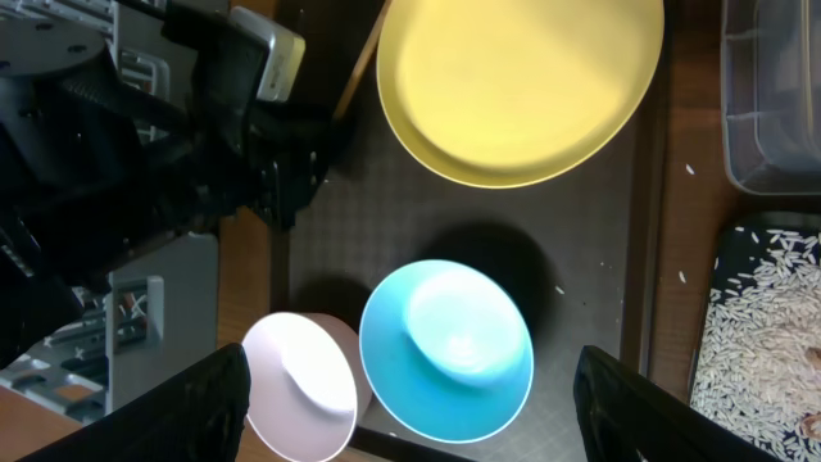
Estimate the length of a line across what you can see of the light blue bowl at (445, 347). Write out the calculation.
True size ≈ 11.9 cm
Opposite edges: (404, 267), (488, 435)
Size in pixels = √((488 − 404)² + (435 − 267)²) = 188 px
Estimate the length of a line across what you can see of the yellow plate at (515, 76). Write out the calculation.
True size ≈ 17.5 cm
Opposite edges: (380, 93), (643, 93)
Size in pixels = 643 − 380 = 263 px
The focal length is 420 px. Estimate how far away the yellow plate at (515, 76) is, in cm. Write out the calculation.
Distance = focal length × true size / size in pixels = 420 × 17.5 / 263 = 27.9 cm
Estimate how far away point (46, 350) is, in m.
0.450
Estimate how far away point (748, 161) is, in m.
0.234
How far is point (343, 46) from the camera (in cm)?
34.6
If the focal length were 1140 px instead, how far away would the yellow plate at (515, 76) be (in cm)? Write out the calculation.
Distance = focal length × true size / size in pixels = 1140 × 17.5 / 263 = 75.9 cm
